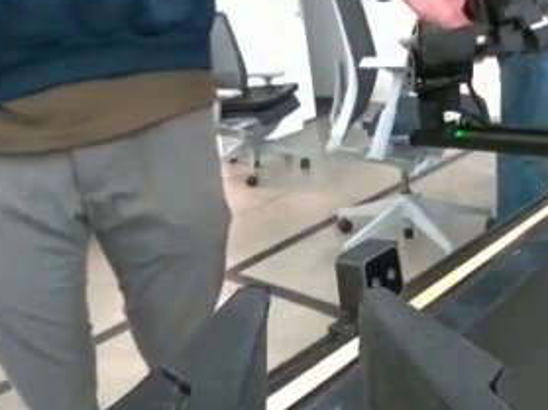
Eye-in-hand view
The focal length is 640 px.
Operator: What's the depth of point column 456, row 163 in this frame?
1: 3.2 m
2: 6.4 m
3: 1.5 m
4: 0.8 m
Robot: 1: 3.2 m
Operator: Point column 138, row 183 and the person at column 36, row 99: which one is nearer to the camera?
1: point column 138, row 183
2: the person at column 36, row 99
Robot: 2: the person at column 36, row 99
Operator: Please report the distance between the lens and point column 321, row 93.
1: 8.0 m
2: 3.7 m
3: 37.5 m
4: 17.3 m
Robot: 2: 3.7 m
